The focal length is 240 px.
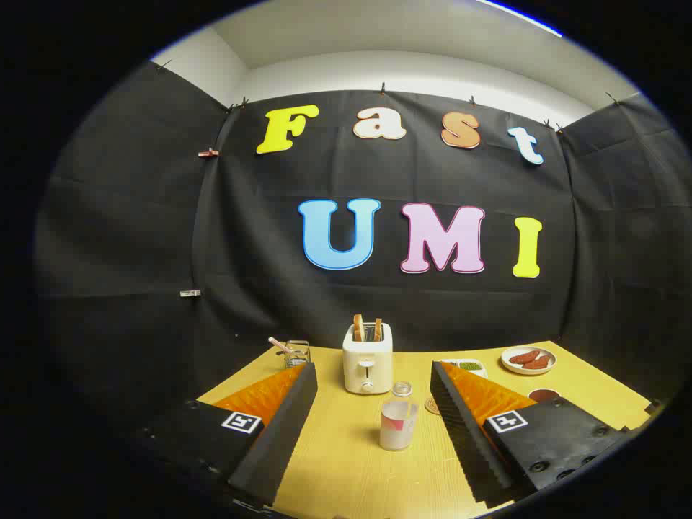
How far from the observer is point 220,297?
0.919m

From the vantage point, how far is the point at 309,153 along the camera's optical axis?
3.100 feet

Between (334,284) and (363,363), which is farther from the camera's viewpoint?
(334,284)

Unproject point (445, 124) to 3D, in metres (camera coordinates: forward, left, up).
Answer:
(0.914, -0.458, 0.784)

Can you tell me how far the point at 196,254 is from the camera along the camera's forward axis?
0.905m

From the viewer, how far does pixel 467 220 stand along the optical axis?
876 mm

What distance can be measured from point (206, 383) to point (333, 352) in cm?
72.1

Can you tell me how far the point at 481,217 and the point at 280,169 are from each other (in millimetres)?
908

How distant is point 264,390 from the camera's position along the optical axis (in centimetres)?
10.4

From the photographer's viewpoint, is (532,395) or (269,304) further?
(269,304)

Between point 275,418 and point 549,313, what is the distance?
51.61 inches

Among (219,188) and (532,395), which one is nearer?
(532,395)

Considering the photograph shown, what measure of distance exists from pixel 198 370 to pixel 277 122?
4.663 ft

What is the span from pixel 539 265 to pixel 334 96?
4.686 feet

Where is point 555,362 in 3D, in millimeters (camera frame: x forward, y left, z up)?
(454, -654, -376)

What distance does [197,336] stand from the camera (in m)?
0.891

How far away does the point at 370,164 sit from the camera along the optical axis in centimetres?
92.4

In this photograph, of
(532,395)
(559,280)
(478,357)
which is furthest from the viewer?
(559,280)

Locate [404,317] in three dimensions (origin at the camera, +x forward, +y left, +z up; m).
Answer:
(0.879, -0.224, -0.261)

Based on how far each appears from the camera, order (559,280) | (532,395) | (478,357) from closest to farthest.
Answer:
(532,395), (478,357), (559,280)

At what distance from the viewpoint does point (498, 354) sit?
66.8 centimetres

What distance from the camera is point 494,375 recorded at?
20.70 inches

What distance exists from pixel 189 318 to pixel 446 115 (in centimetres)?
164.2
